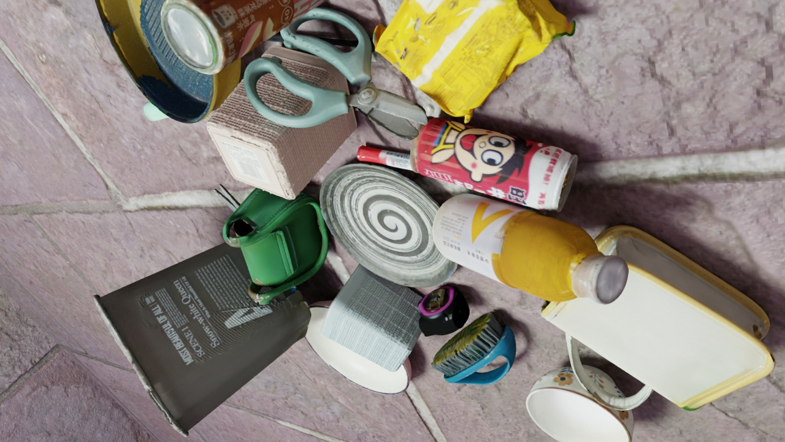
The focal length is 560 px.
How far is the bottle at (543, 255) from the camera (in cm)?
47.9
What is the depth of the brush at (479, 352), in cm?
68.7
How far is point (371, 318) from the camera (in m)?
0.673
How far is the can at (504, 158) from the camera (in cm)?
48.2
